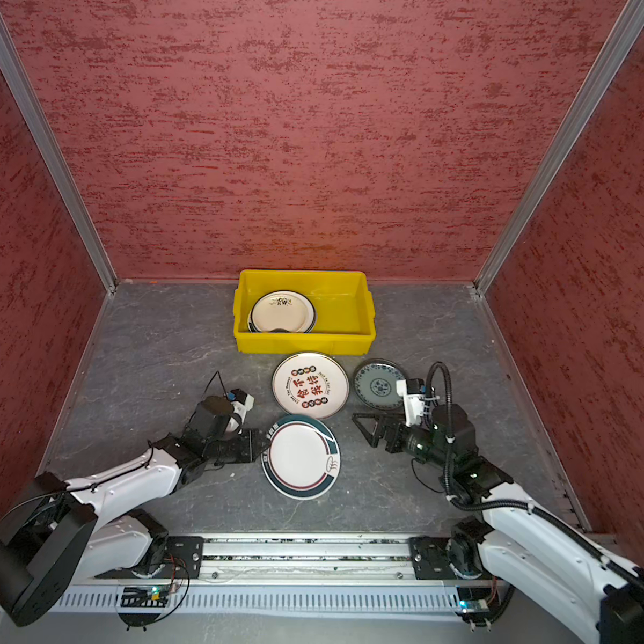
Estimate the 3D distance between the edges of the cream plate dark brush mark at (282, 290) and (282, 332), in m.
0.135
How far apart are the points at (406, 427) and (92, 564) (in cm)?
55.8
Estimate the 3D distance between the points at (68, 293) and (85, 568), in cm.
73.1
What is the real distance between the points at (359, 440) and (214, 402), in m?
0.390
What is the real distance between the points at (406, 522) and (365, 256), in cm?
73.7
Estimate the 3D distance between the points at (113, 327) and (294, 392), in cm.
56.6
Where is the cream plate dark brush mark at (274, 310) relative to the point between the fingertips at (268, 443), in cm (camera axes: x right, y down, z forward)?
0.9, -29.8, 25.5
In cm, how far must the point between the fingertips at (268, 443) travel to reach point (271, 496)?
10.9
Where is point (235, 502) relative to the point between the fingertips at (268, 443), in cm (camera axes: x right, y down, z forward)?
-6.9, 11.4, -3.1
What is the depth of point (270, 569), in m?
0.742
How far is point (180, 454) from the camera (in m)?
0.637
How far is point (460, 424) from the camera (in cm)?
64.3
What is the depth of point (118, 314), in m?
1.164
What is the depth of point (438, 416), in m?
0.665
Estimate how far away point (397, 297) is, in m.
1.223
